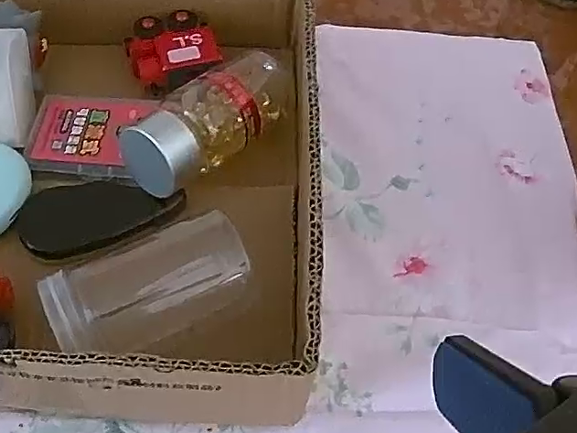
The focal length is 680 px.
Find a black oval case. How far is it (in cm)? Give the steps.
Location: (93, 219)
Opposite edges: (15, 229), (185, 206)
Span in the image = sqrt((185 - 15)^2 + (229 - 206)^2) = 172 px
Real span: about 8.7 cm
Depth = focal length * real span / span in the image = 680 * 8.7 / 172 = 34.4 cm
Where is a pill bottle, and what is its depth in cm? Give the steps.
Location: (212, 127)
Opposite edges: (183, 87), (230, 158)
Span in the image = sqrt((230 - 183)^2 + (158 - 87)^2) = 85 px
Real span: about 4.2 cm
Depth = focal length * real span / span in the image = 680 * 4.2 / 85 = 33.6 cm
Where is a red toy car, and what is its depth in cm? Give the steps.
Location: (175, 48)
Opposite edges: (130, 64), (212, 31)
Span in the image = sqrt((212 - 130)^2 + (64 - 31)^2) = 88 px
Real span: about 5.2 cm
Depth = focal length * real span / span in the image = 680 * 5.2 / 88 = 40.2 cm
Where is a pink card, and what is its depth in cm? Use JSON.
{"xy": [80, 130], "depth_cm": 37.3}
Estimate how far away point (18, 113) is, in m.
0.356
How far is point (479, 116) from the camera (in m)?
0.410
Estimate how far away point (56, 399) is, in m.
0.278
